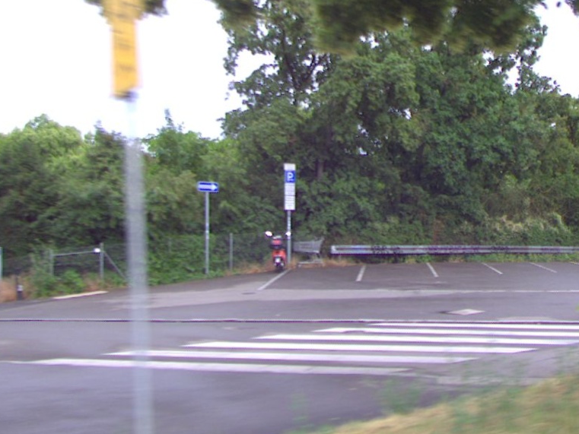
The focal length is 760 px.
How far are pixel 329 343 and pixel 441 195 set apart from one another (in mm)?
21073

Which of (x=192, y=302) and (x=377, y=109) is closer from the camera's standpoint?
(x=192, y=302)

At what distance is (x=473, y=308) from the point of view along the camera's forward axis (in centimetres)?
1533

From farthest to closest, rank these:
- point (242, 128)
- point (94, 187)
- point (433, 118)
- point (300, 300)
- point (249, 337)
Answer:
point (433, 118) > point (242, 128) > point (94, 187) > point (300, 300) > point (249, 337)

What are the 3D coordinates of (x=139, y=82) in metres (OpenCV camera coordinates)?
(-0.85, -0.74, 4.40)

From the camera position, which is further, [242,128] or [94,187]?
[242,128]

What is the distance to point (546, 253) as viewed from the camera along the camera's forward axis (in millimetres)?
35626

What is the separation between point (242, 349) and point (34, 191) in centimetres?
1575

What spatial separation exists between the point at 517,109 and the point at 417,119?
5.20 meters

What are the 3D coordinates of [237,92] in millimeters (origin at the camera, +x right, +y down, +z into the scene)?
(-1971, -4721, 30068)

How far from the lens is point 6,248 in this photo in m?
25.2

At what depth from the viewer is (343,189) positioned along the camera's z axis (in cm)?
2804

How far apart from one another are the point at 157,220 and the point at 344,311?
1512 cm

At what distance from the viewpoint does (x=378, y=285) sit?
20521 mm

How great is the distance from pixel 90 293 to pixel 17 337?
891 cm

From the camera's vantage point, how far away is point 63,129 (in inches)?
3151

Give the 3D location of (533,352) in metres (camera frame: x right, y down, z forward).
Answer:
(3.31, 1.76, 10.00)

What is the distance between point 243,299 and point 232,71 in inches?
628

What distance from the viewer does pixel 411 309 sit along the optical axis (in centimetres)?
1534

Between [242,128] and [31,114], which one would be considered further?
[31,114]

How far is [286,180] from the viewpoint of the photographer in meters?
26.8

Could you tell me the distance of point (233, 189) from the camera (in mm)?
28323

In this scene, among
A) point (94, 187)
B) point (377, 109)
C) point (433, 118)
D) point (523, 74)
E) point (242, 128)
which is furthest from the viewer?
point (523, 74)
